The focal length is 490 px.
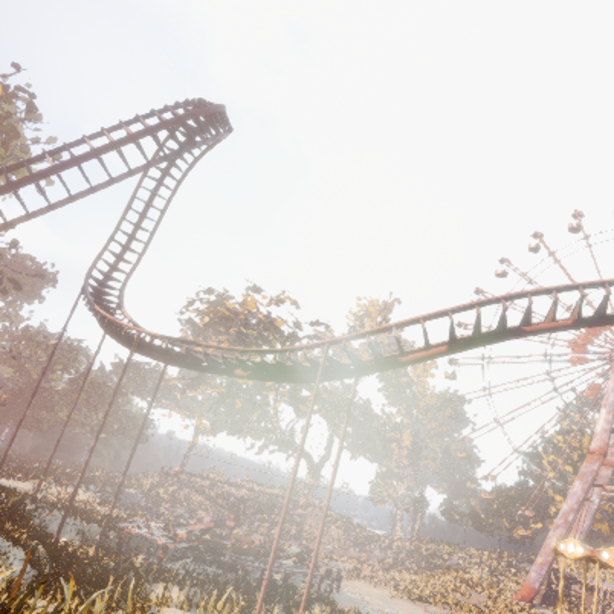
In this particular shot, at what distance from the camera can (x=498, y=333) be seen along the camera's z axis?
54.3 ft

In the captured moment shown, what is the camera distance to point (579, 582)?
1758 inches

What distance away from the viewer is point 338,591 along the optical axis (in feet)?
86.8

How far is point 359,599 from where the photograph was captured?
85.9 feet

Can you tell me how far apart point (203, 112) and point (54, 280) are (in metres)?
59.2

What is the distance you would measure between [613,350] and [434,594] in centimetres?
3794

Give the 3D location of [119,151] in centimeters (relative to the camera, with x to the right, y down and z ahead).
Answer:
(-805, -671, 2238)

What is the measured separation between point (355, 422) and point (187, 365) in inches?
1907

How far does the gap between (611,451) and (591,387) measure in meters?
7.31

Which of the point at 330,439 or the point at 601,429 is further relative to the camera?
the point at 330,439

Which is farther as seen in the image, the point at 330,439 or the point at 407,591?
the point at 330,439

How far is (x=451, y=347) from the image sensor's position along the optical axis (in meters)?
16.5

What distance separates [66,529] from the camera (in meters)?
24.8

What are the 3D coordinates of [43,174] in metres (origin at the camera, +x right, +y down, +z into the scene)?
(-10.67, -5.34, 21.18)

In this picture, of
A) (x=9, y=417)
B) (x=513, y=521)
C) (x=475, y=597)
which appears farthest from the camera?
(x=513, y=521)

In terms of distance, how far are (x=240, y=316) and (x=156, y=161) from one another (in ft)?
114

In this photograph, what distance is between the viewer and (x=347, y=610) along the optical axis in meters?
21.5

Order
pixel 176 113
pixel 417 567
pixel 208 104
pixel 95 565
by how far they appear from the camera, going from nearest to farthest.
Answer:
pixel 95 565, pixel 176 113, pixel 208 104, pixel 417 567

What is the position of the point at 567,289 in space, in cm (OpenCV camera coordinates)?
(905, -57, 1626)

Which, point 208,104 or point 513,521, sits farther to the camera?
point 513,521

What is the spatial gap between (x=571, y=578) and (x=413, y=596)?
2627cm

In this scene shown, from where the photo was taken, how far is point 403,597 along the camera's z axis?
2975cm

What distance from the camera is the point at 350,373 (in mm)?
17652
